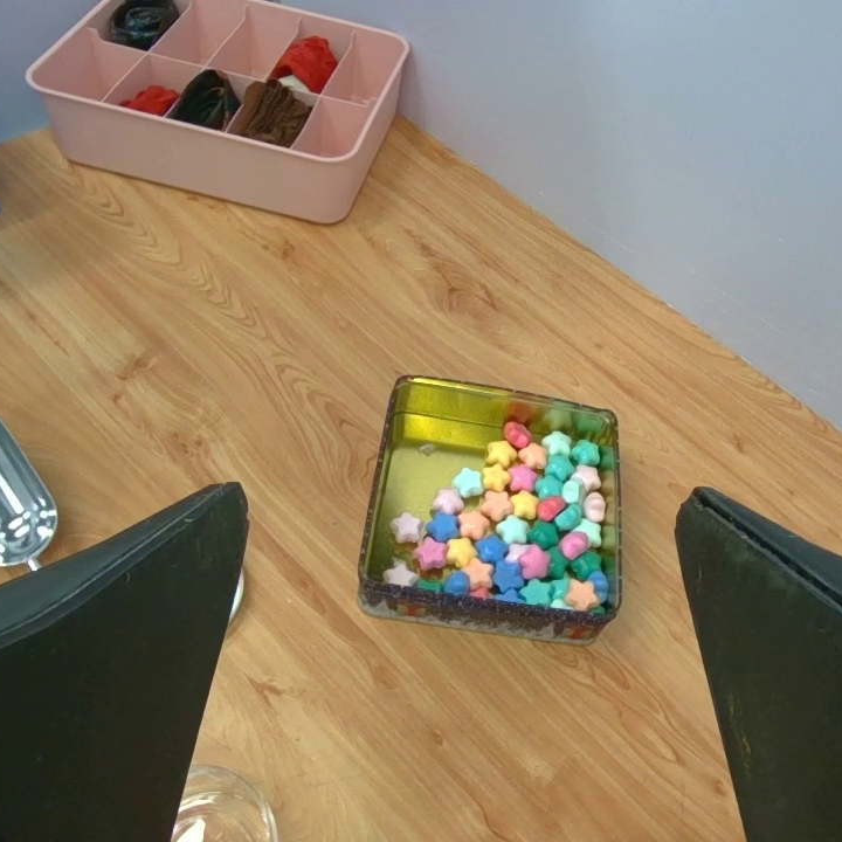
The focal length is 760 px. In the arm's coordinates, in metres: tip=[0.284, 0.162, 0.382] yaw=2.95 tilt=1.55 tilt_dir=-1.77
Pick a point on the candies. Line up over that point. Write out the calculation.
Candies: at (522, 526)
Where the gripper would land: (359, 837)
Offset right in the picture: about 0.101 m
Offset up in the picture: about 0.200 m
Picture right, in the arm's axes = (cos(yaw), sin(yaw)) = (cos(2.95), sin(2.95)) = (-0.982, 0.190)
Picture up, in the arm's axes = (-sin(yaw), cos(yaw)) = (-0.190, -0.982)
Move = offset right * picture right + offset up * picture up = 0.101 * (-0.982, 0.190) + 0.200 * (-0.190, -0.982) = (-0.137, -0.177) m
Goal = tip + move = (0.284, 0.162) + (-0.137, -0.177) = (0.147, -0.015) m
Distance to move = sqrt((-0.137)^2 + (-0.177)^2) = 0.224 m
Lined up to begin with (within 0.02 m)? 0.224 >= 0.02, so no
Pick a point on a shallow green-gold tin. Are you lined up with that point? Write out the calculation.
Shallow green-gold tin: at (442, 413)
Where the gripper would land: (359, 837)
Offset right in the picture: about 0.040 m
Offset up in the picture: about 0.293 m
Picture right, in the arm's axes = (cos(yaw), sin(yaw)) = (cos(2.95), sin(2.95)) = (-0.982, 0.190)
Picture up, in the arm's axes = (-sin(yaw), cos(yaw)) = (-0.190, -0.982)
Move = offset right * picture right + offset up * picture up = 0.040 * (-0.982, 0.190) + 0.293 * (-0.190, -0.982) = (-0.095, -0.280) m
Goal = tip + move = (0.284, 0.162) + (-0.095, -0.280) = (0.189, -0.118) m
Distance to move = sqrt((-0.095)^2 + (-0.280)^2) = 0.296 m
Lined up (within 0.02 m)? 0.296 >= 0.02, so no
